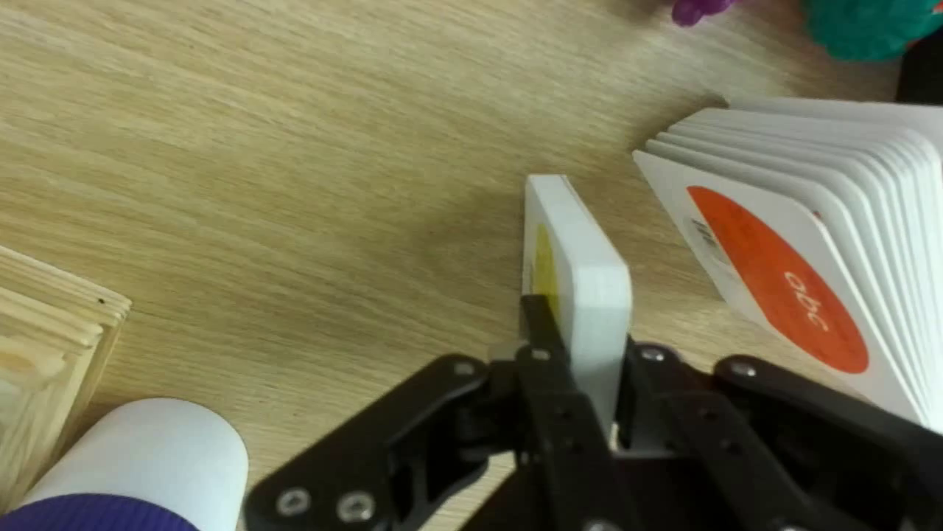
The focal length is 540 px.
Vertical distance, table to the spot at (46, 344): 4 cm.
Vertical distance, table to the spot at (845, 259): 10 cm.
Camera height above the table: 21 cm.
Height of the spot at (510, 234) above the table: 0 cm.
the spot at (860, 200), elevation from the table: 10 cm.
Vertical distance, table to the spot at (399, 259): 0 cm.
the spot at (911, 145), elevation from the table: 10 cm.
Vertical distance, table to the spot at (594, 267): 9 cm.
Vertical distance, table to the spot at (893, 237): 10 cm.
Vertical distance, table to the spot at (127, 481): 5 cm.
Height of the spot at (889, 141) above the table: 10 cm.
